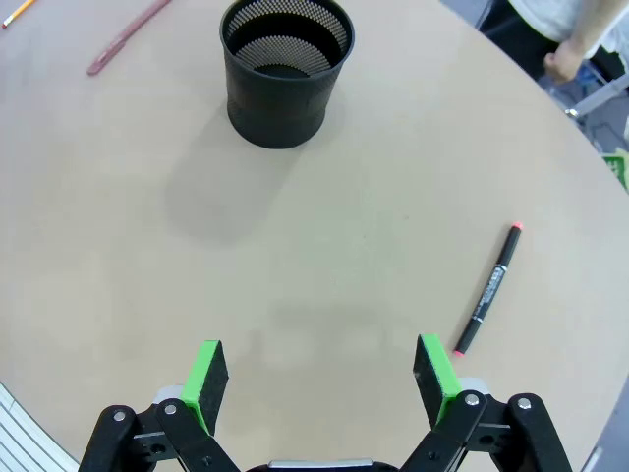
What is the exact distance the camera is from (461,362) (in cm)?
27.8

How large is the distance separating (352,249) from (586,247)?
0.917 ft

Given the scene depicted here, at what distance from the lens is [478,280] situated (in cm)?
29.1

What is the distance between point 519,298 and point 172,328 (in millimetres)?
303

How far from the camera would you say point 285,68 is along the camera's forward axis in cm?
28.7

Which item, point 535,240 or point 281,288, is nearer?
point 281,288

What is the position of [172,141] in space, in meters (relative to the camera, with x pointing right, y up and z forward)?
(-0.115, 0.084, 0.267)

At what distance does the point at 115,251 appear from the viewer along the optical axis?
0.248m

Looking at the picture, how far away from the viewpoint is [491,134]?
1.040 feet

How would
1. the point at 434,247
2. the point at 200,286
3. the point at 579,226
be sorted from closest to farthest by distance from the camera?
the point at 200,286 < the point at 434,247 < the point at 579,226

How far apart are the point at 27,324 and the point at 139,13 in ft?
1.029

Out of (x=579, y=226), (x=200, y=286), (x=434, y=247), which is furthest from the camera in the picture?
(x=579, y=226)

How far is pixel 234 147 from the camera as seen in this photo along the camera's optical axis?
0.900 ft

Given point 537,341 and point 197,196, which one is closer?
point 197,196

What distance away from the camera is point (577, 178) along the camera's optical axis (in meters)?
0.332

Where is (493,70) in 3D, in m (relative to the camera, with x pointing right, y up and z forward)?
(0.201, 0.195, 0.333)

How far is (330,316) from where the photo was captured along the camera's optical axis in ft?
0.877

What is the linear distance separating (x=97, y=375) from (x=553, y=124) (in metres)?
0.523

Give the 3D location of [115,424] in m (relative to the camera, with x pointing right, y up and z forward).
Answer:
(-0.057, -0.052, 0.082)

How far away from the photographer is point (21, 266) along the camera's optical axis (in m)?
0.231

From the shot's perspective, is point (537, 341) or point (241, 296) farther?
point (537, 341)

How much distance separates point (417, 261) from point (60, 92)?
1.187 feet

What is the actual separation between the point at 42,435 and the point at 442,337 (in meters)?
0.355
